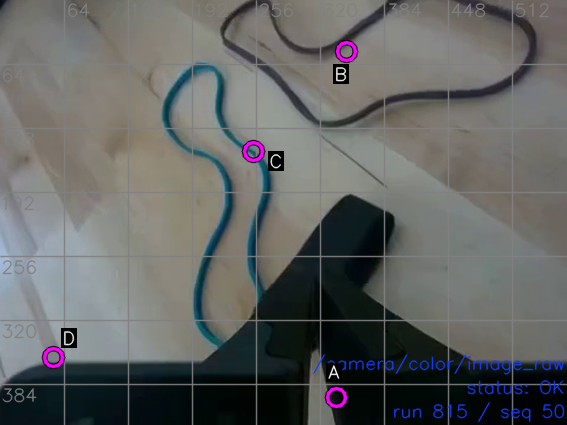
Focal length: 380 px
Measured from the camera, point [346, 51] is 15.8 cm away.
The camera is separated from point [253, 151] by 16.6 cm.
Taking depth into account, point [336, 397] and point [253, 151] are 11.0 cm apart.
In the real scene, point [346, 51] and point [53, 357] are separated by 20.7 cm, point to point.
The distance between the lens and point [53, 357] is 19.5 cm.
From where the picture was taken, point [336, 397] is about 8.2 cm away.
